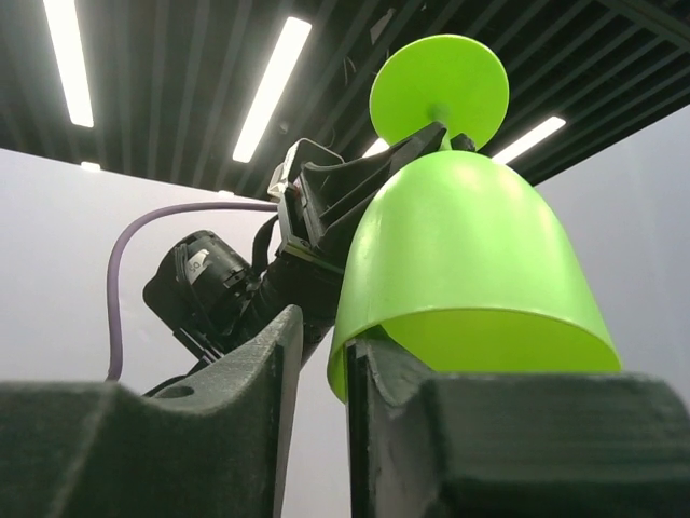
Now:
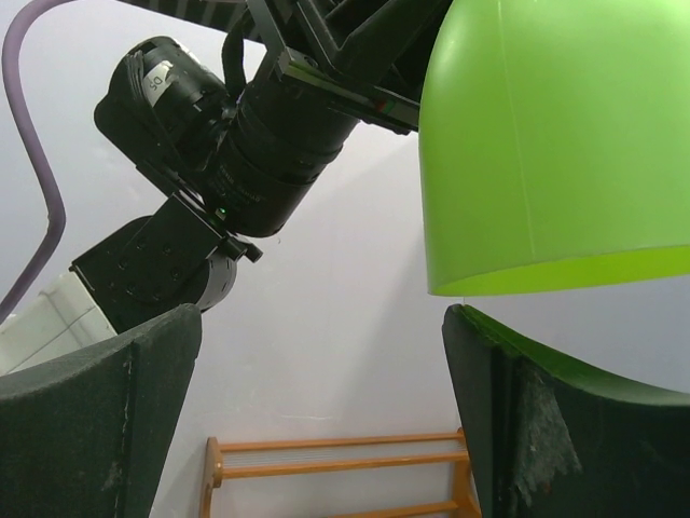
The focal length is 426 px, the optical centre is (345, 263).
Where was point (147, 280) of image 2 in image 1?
hidden
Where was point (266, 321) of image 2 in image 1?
hidden
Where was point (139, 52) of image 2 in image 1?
moved
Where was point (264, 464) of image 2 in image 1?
out of view
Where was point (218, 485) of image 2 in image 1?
out of view
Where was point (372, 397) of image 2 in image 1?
out of view
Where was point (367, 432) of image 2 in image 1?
out of view
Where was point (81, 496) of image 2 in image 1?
on the gripper
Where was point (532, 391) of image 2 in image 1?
on the gripper
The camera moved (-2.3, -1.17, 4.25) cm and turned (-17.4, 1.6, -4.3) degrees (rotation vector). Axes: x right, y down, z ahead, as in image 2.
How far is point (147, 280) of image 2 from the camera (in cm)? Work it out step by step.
In image 1: hidden, so can't triangulate
Estimated depth ≈ 22.5 cm
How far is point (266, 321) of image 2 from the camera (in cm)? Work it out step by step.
In image 1: hidden, so can't triangulate
Estimated depth ≈ 69.5 cm
